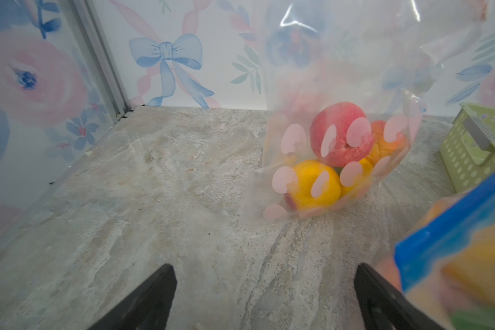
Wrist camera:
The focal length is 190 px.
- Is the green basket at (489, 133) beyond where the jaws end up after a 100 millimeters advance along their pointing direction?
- yes
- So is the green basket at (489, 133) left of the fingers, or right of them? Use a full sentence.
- To center on the green basket at (489, 133), the arm must translate right.
